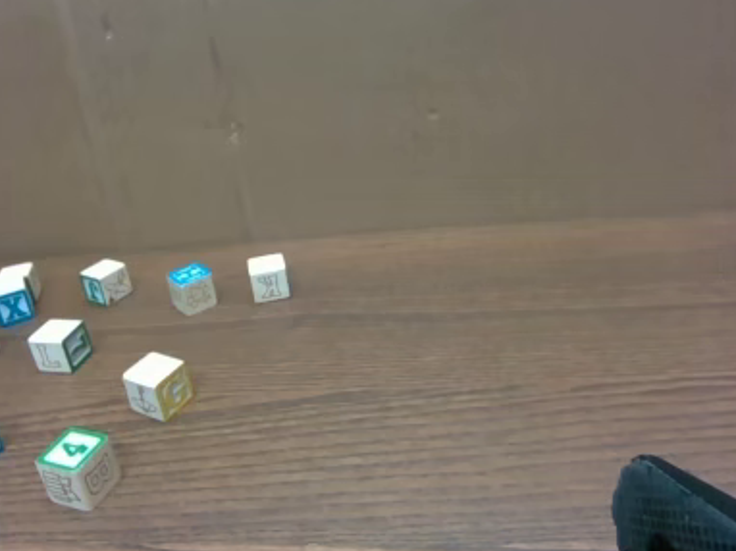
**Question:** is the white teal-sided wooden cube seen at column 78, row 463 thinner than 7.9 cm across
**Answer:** Yes.

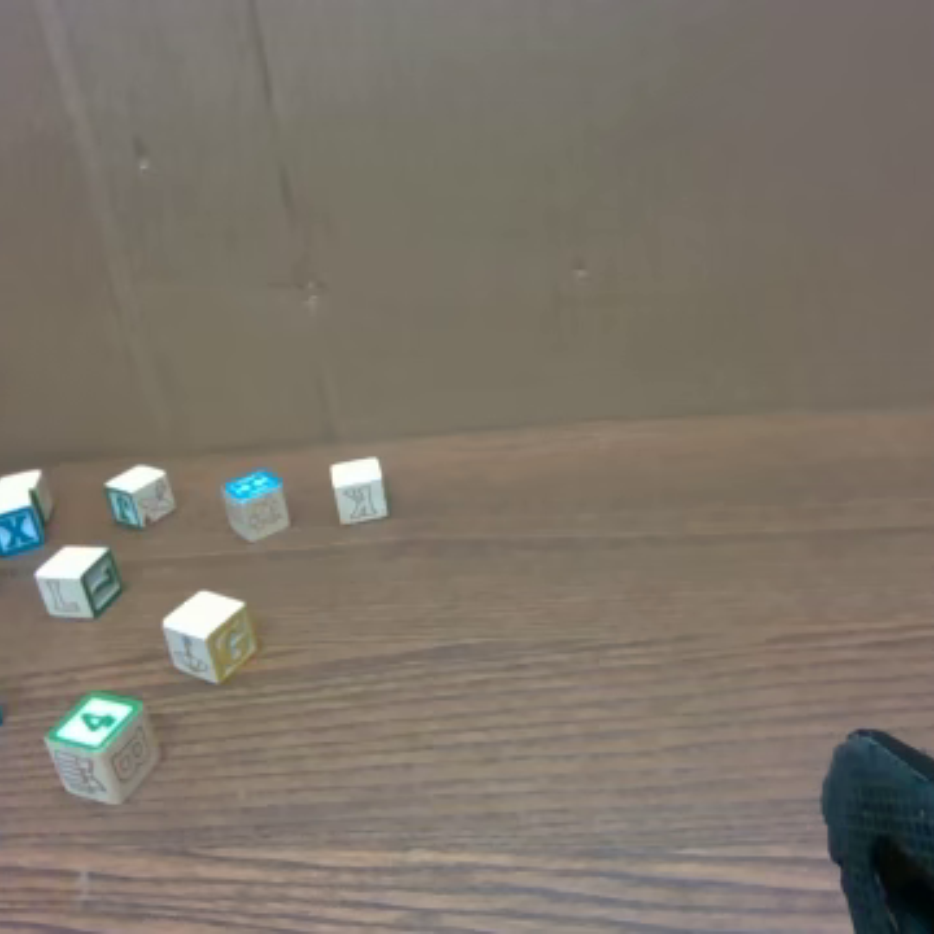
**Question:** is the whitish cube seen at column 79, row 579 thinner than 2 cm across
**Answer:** No.

